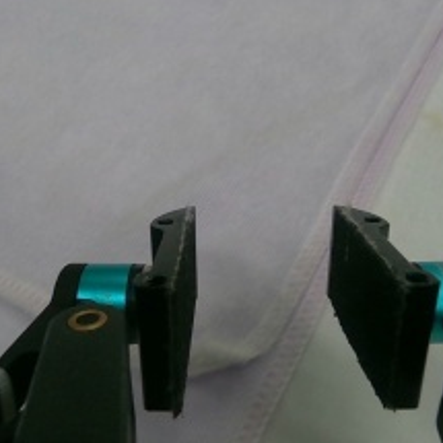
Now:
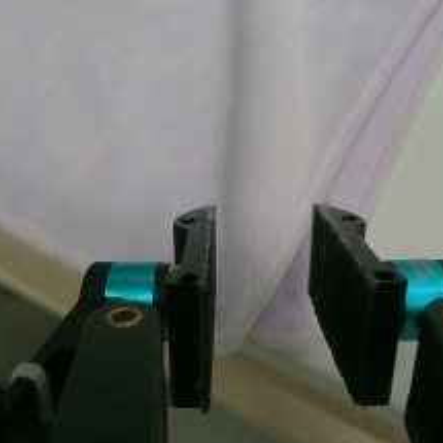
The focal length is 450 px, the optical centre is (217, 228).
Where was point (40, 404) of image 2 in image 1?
on the gripper
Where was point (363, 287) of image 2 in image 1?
on the gripper
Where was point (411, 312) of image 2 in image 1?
on the gripper
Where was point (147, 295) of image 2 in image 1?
on the gripper
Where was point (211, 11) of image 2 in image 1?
[90, 119]
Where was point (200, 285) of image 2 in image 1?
on the gripper
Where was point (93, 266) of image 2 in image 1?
on the gripper
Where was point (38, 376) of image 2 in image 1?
on the gripper
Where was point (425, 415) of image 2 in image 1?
on the gripper
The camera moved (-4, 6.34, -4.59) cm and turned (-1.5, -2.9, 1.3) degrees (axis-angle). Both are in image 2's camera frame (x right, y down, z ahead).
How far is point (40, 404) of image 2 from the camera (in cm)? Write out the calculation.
In image 1: it moves with the camera, so can't triangulate
Estimated depth ≈ 6.3 cm
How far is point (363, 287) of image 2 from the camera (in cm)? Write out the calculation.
In image 1: it moves with the camera, so can't triangulate
Estimated depth ≈ 7.5 cm
